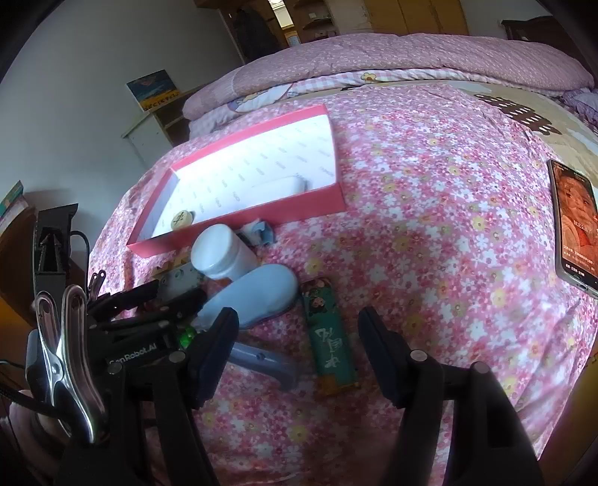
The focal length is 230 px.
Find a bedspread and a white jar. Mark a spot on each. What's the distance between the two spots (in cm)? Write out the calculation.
Bedspread: pixel (443, 238), depth: about 14.3 cm
White jar: pixel (219, 254), depth: about 15.6 cm
Offset in the image plane: about 16.1 cm
Depth offset = 15.6 - 14.3 = 1.3 cm
Total distance = sqrt(offset in the image plane^2 + depth offset^2) = sqrt(16.1^2 + 1.3^2) = 16.2 cm
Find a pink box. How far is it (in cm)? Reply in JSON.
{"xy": [327, 199], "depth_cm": 17.9}
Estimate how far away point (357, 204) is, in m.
0.193
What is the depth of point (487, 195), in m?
0.143
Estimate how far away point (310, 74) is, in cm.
60.7
